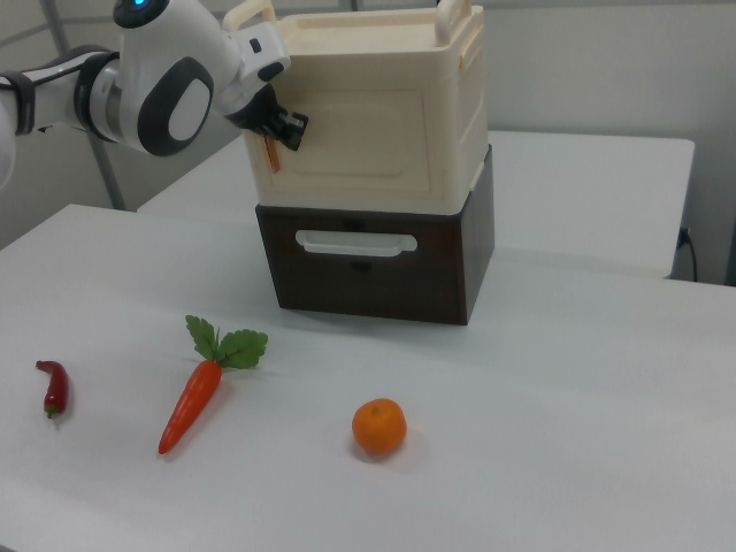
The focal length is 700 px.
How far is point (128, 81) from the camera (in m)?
0.747
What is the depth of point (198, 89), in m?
0.770
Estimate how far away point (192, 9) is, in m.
0.749
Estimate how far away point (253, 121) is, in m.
0.917
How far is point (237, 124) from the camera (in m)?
0.926
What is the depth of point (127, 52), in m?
0.741
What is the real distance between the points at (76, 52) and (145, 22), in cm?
13.2
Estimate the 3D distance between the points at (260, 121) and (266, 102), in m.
0.027
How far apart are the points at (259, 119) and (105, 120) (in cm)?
20.9
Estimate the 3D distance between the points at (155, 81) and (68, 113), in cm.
12.5
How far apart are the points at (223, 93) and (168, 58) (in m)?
0.104
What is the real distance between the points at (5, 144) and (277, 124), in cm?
41.6
